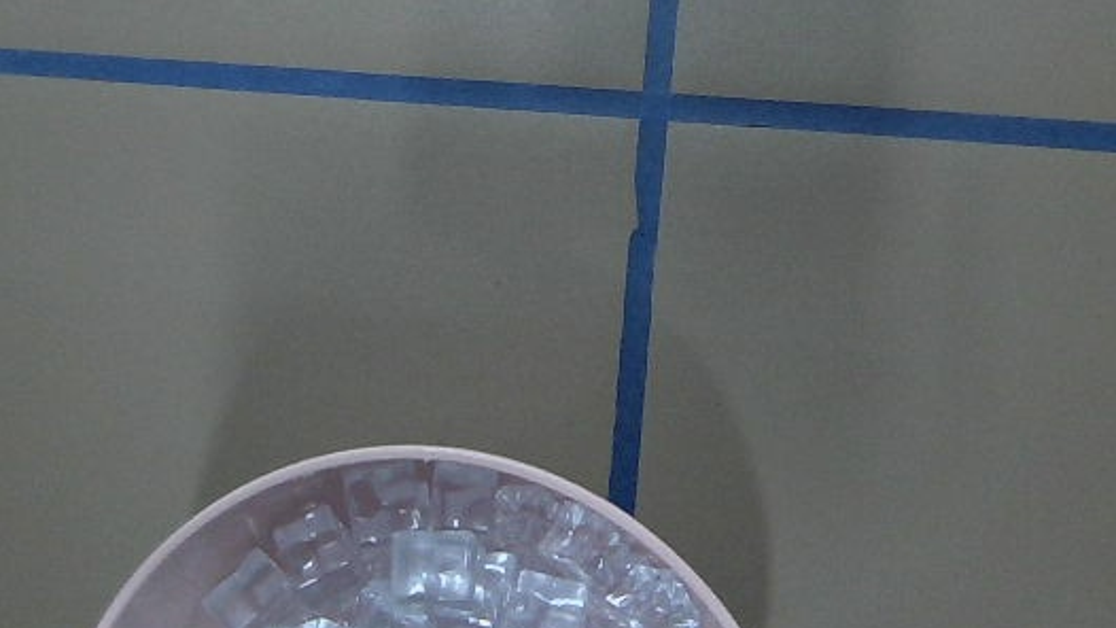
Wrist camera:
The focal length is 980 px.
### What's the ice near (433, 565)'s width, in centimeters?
~2.5 centimeters

